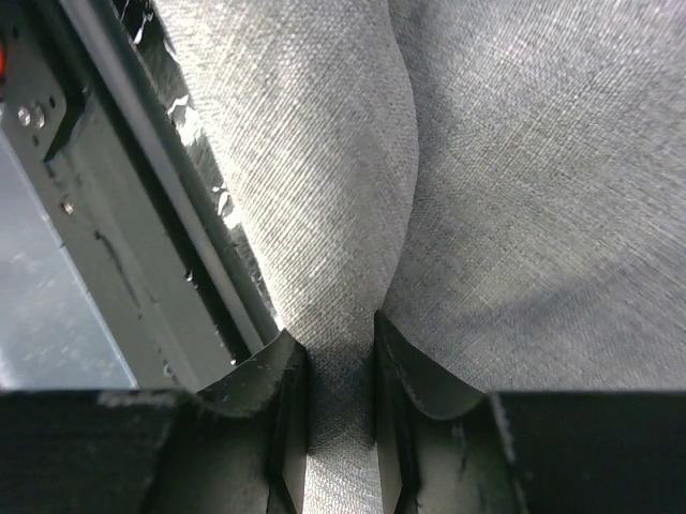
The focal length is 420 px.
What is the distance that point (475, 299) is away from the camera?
0.129m

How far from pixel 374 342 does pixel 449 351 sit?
0.111ft

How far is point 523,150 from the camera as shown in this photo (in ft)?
0.352

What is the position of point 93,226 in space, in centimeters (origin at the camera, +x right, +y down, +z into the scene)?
(-15.3, -2.1, 25.2)

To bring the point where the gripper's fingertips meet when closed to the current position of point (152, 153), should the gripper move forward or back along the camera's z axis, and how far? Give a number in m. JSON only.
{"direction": "forward", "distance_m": 0.063}

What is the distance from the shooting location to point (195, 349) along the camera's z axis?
0.766ft

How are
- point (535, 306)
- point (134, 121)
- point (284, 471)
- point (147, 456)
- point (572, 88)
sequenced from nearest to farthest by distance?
point (147, 456) < point (284, 471) < point (572, 88) < point (535, 306) < point (134, 121)

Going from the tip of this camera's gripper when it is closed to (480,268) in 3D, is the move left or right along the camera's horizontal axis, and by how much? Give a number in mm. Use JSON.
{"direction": "right", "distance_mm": 41}

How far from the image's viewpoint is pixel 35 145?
24.7 cm

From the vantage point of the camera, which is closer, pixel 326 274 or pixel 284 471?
pixel 284 471

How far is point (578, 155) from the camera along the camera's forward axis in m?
0.101

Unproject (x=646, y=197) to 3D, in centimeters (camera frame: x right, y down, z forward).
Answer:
(6.9, -1.5, 9.6)

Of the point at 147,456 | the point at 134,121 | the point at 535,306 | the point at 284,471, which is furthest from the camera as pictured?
the point at 134,121

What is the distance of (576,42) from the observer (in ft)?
0.308

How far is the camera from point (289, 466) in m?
0.084

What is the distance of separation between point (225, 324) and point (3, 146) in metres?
0.225

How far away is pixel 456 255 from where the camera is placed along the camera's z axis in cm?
12.8

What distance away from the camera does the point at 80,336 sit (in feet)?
1.067

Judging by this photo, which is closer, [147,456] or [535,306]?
[147,456]

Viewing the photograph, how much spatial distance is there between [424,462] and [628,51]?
0.094 metres

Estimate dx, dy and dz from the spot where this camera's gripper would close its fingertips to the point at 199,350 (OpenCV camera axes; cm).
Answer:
(-8.0, 3.0, 8.3)

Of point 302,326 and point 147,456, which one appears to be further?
point 302,326

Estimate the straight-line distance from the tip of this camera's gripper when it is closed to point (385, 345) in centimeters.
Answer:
4.4

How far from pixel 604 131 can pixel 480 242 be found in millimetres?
41

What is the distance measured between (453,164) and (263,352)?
0.073 metres

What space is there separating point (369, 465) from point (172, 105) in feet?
0.537

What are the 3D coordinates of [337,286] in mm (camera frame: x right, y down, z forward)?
(-3, 6, 106)
